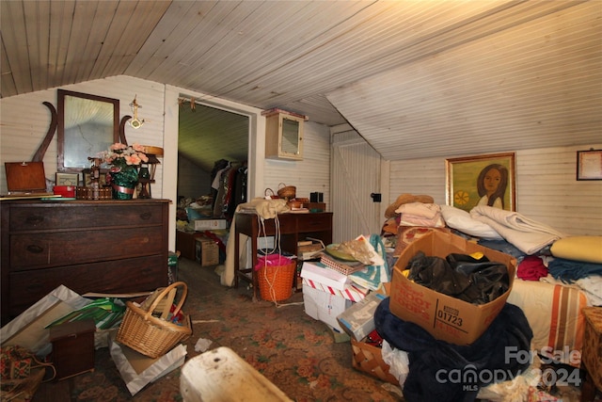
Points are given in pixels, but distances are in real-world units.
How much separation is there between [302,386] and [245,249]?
2.08 meters

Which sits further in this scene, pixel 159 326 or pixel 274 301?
pixel 274 301

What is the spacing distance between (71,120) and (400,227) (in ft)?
10.5

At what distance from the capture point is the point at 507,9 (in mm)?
1619

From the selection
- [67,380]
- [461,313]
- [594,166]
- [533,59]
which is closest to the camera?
[461,313]

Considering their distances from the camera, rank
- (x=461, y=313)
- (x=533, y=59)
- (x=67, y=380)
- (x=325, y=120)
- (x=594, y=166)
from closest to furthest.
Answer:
1. (x=461, y=313)
2. (x=67, y=380)
3. (x=533, y=59)
4. (x=594, y=166)
5. (x=325, y=120)

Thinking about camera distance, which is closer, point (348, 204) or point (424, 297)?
point (424, 297)

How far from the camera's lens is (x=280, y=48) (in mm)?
2088

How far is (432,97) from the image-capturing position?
2.50m

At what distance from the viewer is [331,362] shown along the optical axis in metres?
1.75

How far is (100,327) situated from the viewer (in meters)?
1.86

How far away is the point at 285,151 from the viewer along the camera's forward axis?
3611 millimetres

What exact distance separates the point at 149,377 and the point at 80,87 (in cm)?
251

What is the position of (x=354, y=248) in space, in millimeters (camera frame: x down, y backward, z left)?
(412, -2318, -465)

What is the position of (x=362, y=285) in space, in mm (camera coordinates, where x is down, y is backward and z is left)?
(667, -2086, -485)

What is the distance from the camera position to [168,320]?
6.17 feet

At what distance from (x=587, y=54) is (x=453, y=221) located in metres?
1.42

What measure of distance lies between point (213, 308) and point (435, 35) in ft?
9.58

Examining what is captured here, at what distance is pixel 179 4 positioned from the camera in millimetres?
1609

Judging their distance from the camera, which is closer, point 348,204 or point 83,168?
point 83,168

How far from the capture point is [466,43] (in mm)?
1976

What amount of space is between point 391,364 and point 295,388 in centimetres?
56

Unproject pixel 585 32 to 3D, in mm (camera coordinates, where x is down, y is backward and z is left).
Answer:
(-1054, -1658, -1781)
